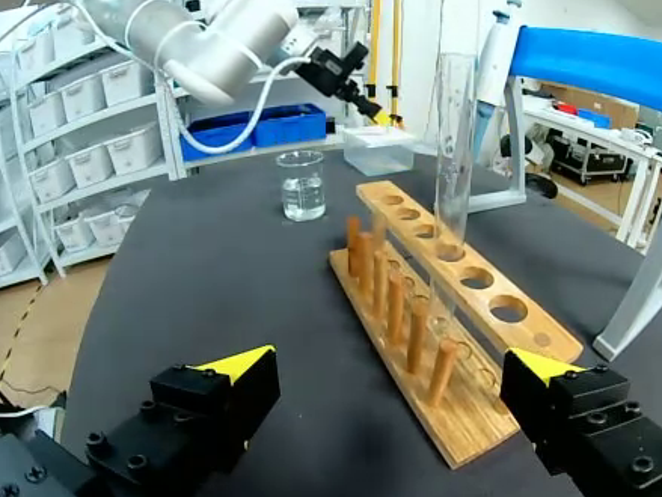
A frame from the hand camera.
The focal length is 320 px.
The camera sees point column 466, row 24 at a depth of 2054 mm.
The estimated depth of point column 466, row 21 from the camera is 2037 mm.
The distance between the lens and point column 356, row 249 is 271 mm.
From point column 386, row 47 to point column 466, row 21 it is 848 mm.
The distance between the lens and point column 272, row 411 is 201 mm.
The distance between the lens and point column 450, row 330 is 227 mm.
